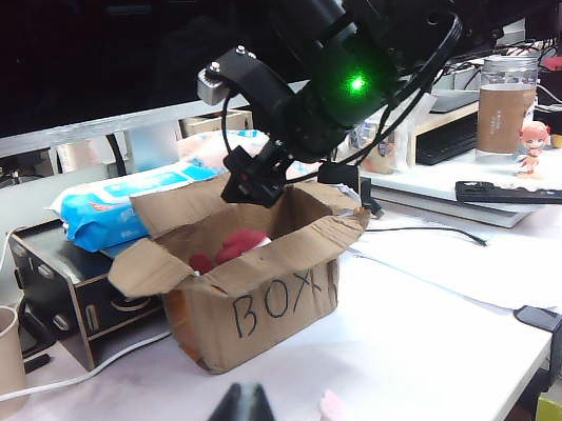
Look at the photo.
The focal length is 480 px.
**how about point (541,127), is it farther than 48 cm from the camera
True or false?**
true

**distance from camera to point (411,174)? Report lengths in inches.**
37.0 in or so.

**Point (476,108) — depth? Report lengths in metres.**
It's about 1.131 m away.

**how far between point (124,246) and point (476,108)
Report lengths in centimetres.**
About 91.1 cm apart.

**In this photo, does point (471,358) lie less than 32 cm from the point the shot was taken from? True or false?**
false

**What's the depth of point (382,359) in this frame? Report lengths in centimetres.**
Estimated at 51.4 cm.

